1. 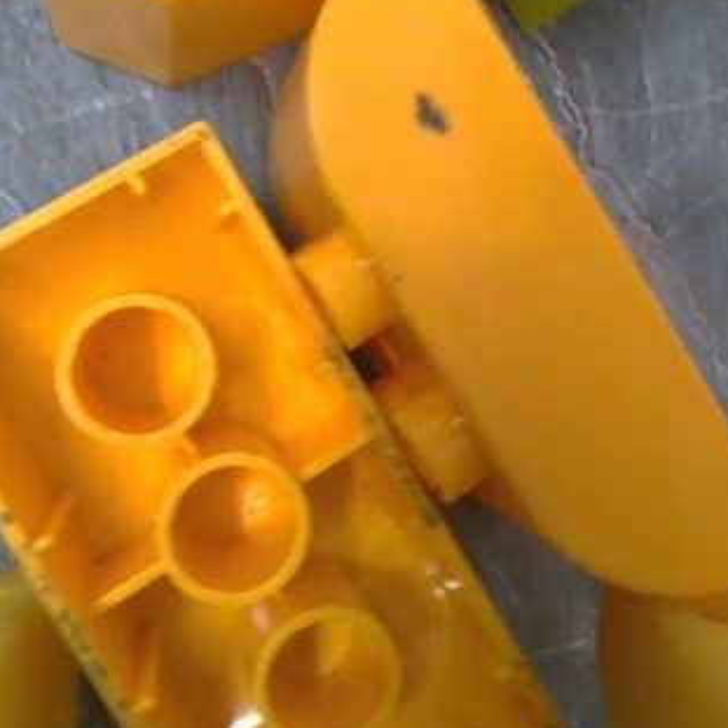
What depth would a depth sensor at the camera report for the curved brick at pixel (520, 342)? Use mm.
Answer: Depth: 70 mm.
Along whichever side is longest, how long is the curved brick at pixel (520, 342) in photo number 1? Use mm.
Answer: Estimated 54 mm.
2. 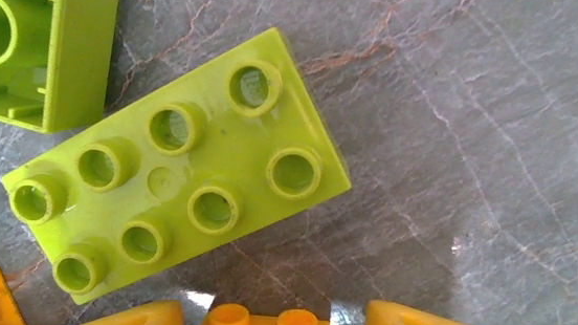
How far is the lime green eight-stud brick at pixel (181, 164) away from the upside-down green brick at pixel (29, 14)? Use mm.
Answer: About 39 mm.
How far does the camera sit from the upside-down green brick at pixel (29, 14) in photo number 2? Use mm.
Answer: 75 mm.
